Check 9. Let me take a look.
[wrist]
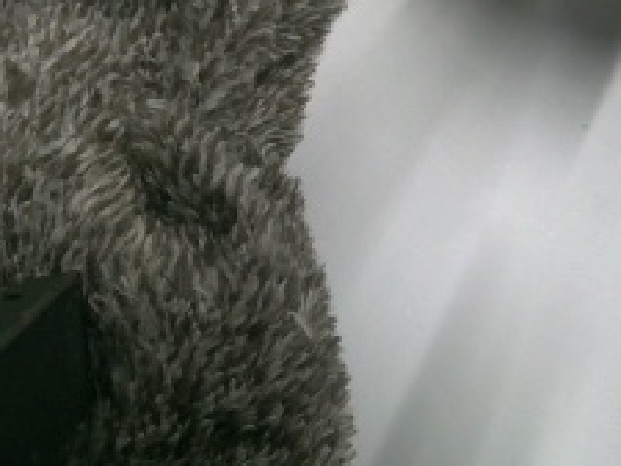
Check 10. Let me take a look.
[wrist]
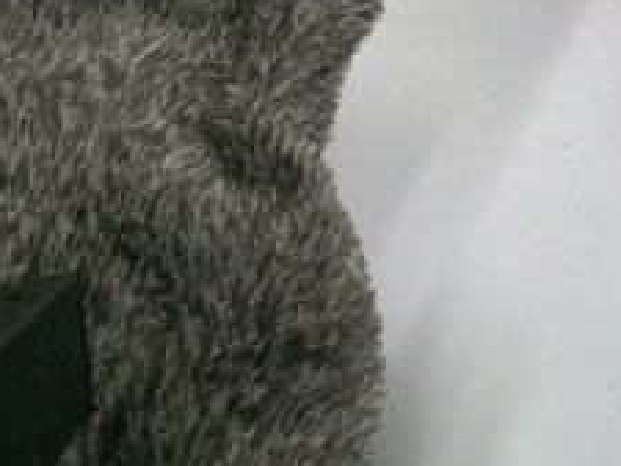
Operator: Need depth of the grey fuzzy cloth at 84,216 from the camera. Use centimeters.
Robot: Around 11.0 centimetres.
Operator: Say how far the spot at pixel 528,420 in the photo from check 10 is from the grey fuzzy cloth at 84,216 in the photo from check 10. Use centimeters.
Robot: Around 13.1 centimetres.
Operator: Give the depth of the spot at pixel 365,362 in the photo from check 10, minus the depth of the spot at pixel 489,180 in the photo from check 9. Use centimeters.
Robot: -7.0 centimetres.
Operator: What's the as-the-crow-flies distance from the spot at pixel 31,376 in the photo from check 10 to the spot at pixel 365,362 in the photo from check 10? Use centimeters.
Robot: Around 6.0 centimetres.
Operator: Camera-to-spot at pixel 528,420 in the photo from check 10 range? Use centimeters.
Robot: Around 16.7 centimetres.
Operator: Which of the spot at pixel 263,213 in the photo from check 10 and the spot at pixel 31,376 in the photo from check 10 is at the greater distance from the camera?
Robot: The spot at pixel 263,213 in the photo from check 10.
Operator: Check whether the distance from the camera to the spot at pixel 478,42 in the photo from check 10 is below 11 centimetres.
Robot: No.
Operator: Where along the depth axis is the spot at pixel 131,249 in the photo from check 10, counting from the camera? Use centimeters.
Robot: Around 10.7 centimetres.
